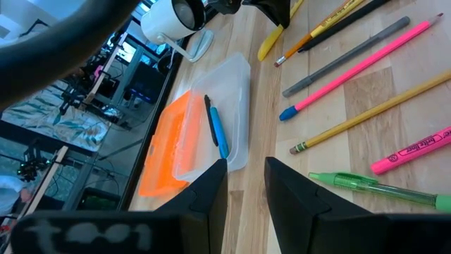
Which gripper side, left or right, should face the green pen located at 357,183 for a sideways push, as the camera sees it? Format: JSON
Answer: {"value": "right"}
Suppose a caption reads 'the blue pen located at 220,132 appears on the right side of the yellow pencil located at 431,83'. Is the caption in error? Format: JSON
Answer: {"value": "yes"}
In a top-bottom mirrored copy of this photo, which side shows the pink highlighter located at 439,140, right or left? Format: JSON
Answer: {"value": "right"}
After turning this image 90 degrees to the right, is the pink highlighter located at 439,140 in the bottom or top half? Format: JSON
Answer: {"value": "bottom"}
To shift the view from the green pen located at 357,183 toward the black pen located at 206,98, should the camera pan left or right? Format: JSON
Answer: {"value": "left"}
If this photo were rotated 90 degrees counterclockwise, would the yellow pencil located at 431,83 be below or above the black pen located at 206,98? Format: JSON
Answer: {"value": "above"}
